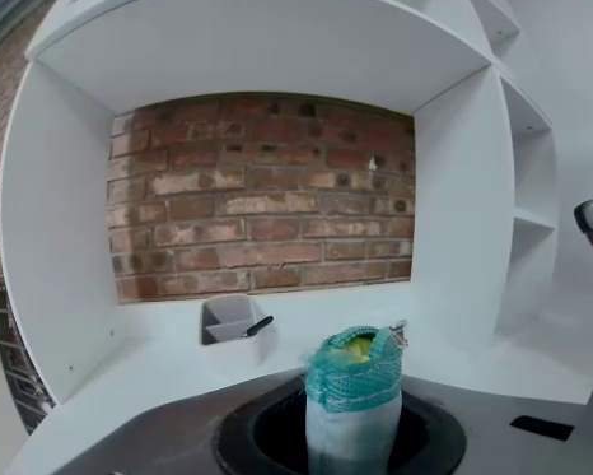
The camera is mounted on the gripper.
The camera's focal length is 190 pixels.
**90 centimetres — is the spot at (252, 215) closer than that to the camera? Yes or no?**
Yes.

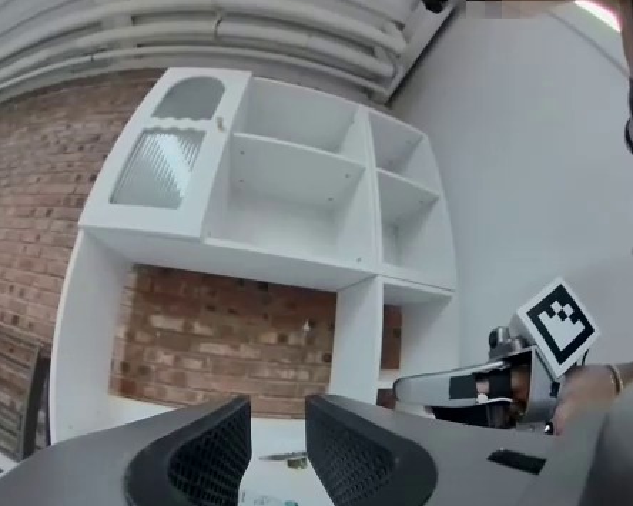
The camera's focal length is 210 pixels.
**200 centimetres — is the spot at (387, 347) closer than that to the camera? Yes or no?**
Yes.

